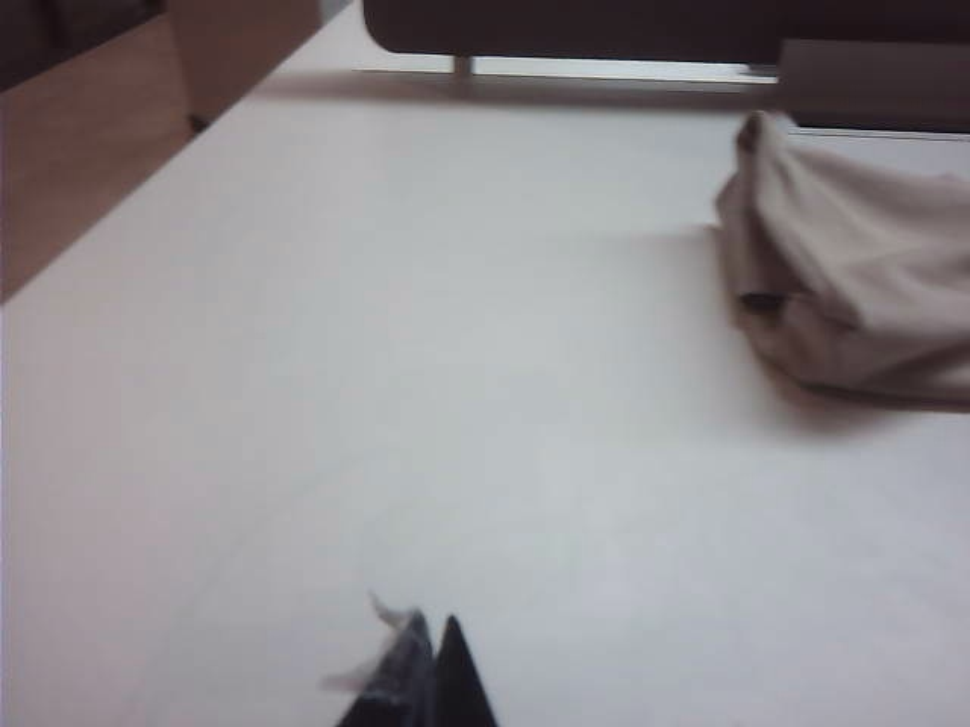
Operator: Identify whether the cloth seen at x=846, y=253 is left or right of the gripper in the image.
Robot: right
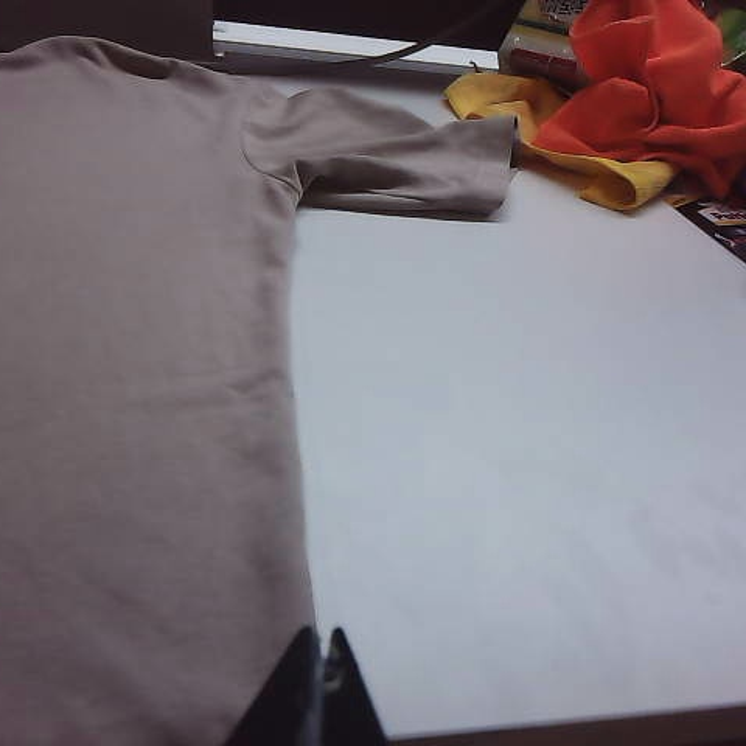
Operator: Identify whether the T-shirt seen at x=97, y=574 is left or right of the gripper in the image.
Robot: left
